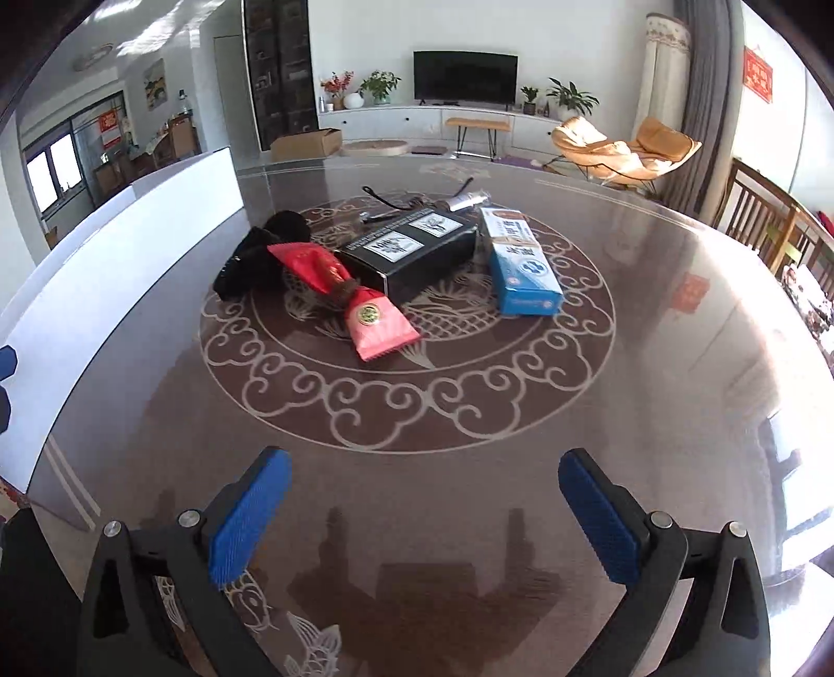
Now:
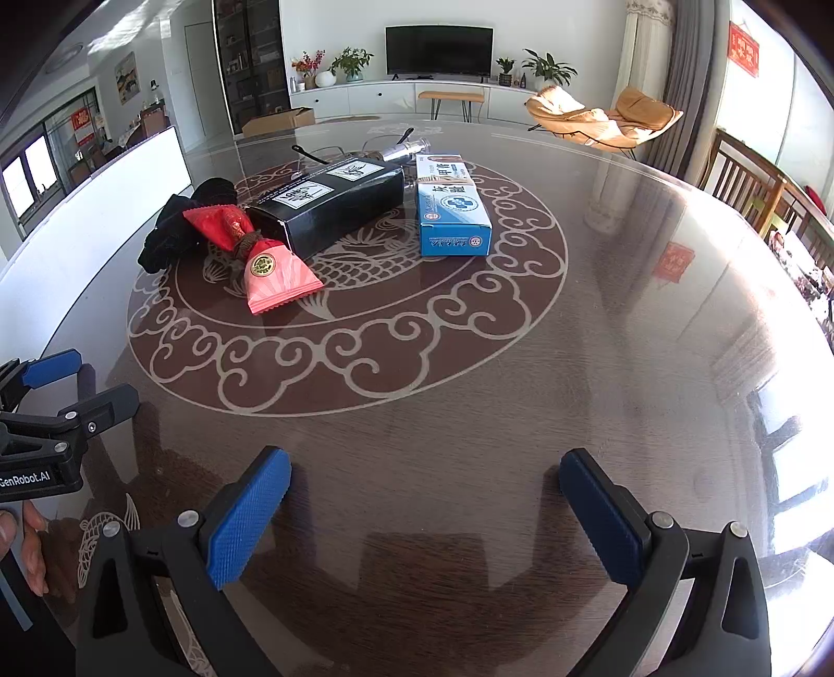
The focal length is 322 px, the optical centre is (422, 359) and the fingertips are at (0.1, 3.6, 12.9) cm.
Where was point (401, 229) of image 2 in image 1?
[478, 284]
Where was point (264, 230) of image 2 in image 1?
[363, 279]
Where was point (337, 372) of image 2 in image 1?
[446, 416]
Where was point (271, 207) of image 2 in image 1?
[365, 255]
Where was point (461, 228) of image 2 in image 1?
[538, 294]
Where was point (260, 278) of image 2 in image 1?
[367, 326]
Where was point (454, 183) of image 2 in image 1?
[523, 244]
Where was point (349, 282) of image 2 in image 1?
[442, 334]
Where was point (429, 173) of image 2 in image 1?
[499, 231]
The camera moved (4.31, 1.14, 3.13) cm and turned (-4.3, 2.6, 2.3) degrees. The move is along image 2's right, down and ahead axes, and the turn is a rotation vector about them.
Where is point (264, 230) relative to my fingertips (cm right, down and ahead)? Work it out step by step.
In image 1: (363, 279)
Lens distortion: too large to triangulate
Estimated depth ~ 17.3 cm
Right of the camera ~ -10.0 cm
Down from the camera ~ -8.1 cm
Offset = (right, down, depth) - fingertips = (-10.0, -8.1, 17.3) - (0.1, 3.6, 12.9) = (-10.1, -11.7, 4.4) cm
Would closing now pinch that exact spot? no
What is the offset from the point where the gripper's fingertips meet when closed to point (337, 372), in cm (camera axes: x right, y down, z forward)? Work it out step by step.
In image 1: (446, 416)
Lens distortion: small
With the camera's turn undone = (446, 416) rotated by (4.3, -2.6, -2.3) degrees = (433, 391)
Shift in x = 433 - 337 = 96 px
Pixels from centre = 433 - 422 = 11 px
Depth = (focal length * move right - pixels from centre * move ahead) / shift = (322 * 4.31 - 11 * 3.13) / 96 = (1387.82 - 34.43) / 96 = 1353.39 / 96 = 14.1 cm
Right of the camera ~ -3.9 cm
Down from the camera ~ 0.6 cm
Offset = (right, down, depth) - fingertips = (-3.9, 0.6, 14.1) - (0.1, 3.6, 12.9) = (-4.0, -3.0, 1.2) cm
Would closing now pinch that exact spot? no
